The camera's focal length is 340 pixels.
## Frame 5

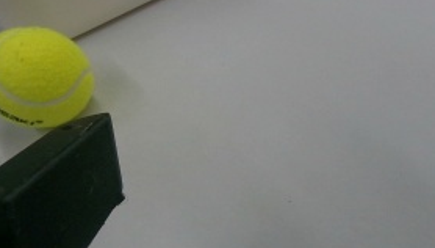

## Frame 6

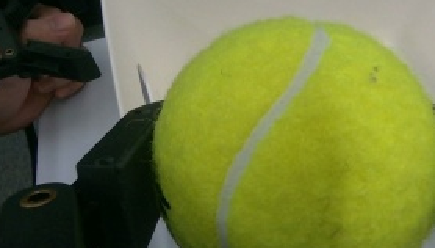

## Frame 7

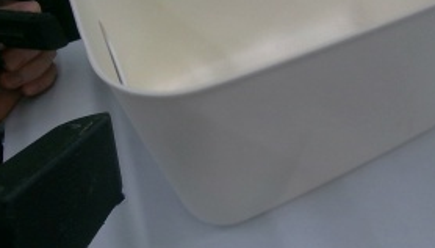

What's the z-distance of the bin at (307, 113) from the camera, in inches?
Approx. 6.1 inches.
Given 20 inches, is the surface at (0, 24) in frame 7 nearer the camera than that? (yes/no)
Yes.
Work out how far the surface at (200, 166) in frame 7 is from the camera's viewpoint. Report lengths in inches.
Approx. 6.6 inches.
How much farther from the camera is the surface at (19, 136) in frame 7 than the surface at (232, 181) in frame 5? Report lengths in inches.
4.9 inches.
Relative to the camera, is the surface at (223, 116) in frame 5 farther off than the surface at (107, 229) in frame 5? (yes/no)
Yes.
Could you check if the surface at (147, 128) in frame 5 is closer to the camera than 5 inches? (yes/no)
No.
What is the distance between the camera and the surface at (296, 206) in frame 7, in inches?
Approx. 9.5 inches.
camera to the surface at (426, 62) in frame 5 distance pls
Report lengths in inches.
Approx. 10.2 inches.
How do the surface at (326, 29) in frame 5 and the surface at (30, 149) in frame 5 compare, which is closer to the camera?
The surface at (30, 149) in frame 5.
